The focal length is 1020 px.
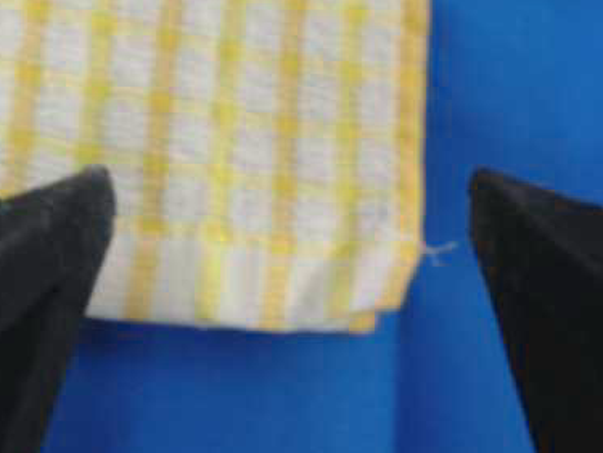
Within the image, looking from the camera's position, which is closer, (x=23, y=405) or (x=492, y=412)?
(x=23, y=405)

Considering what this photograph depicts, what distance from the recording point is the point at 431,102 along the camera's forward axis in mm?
230

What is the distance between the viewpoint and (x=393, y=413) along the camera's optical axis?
0.21 m

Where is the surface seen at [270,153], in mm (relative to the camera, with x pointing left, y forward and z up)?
(6, 210, 15)

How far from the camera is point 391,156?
0.22 meters

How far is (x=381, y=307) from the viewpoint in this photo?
0.21 meters

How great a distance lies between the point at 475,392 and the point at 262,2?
0.308 feet

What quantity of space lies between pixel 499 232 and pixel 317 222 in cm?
7.1

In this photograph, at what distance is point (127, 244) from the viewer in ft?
0.64

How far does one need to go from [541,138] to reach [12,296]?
0.513 feet

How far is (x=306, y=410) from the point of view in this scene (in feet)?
0.67

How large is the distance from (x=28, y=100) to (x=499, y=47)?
0.11 metres

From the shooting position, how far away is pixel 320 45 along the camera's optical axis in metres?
0.22

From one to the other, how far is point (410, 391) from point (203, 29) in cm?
8.6

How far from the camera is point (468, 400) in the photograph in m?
0.22

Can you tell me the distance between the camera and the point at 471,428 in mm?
216

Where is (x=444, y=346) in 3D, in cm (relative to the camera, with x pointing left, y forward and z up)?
(-3.0, 21.7, -2.5)

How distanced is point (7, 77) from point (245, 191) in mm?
52

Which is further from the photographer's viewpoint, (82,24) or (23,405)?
(82,24)

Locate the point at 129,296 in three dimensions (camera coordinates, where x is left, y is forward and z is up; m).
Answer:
(0.032, 0.192, -0.013)

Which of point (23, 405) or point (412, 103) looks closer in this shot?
point (23, 405)
